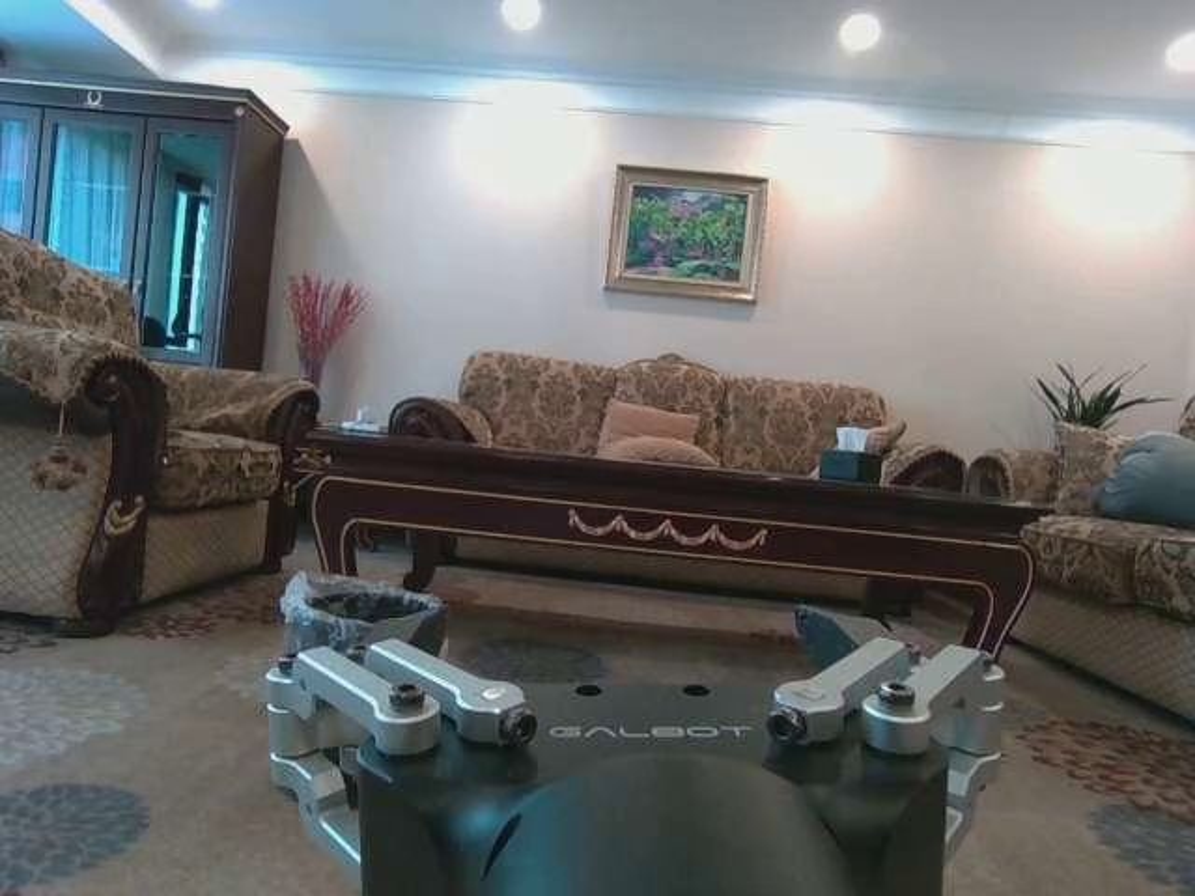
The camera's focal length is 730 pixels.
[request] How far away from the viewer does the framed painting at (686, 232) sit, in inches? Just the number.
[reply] 150.0
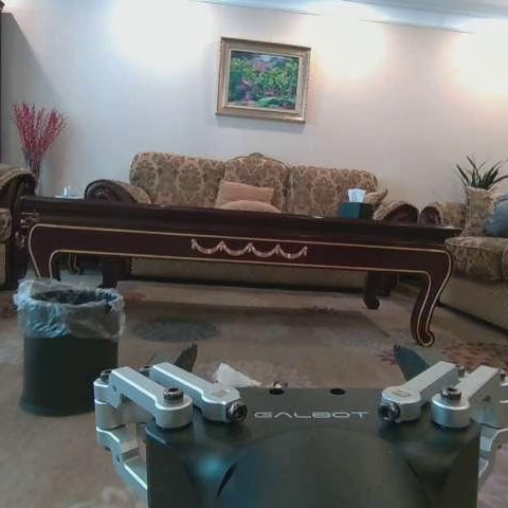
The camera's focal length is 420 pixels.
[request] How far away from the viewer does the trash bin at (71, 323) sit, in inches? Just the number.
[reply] 36.5
